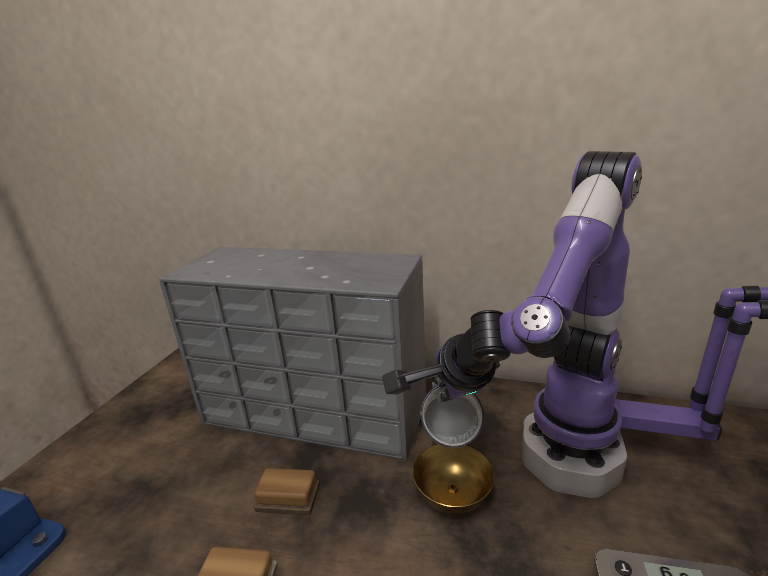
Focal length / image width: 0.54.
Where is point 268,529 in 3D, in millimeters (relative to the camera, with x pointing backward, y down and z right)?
(-600, 338, -162)

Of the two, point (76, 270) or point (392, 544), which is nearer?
point (392, 544)

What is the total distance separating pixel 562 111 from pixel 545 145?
5.4 centimetres

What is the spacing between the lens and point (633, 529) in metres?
0.567

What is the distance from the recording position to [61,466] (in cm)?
73.3

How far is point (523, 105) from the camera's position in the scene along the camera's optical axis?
67.6 centimetres

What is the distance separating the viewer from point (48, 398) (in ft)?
4.014

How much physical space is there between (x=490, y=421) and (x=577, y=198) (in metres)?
0.455

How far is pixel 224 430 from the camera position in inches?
31.12

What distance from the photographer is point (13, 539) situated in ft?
1.905

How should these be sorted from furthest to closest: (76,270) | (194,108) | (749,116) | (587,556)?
1. (76,270)
2. (194,108)
3. (749,116)
4. (587,556)

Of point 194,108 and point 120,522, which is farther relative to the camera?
point 194,108

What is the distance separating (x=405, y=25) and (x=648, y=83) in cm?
37.3

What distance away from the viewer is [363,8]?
0.685m

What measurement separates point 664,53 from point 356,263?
1.748ft

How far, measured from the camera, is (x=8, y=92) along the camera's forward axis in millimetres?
952

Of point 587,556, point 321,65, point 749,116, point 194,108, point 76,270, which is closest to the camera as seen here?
point 587,556

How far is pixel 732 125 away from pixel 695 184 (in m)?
0.088

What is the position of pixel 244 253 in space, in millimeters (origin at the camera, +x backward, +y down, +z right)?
(-777, -63, -253)

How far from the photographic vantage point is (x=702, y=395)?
2.037 feet

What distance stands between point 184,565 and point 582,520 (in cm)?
53.3

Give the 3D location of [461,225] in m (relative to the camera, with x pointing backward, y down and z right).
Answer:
(-0.783, -0.114, 0.142)

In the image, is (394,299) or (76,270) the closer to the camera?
(394,299)
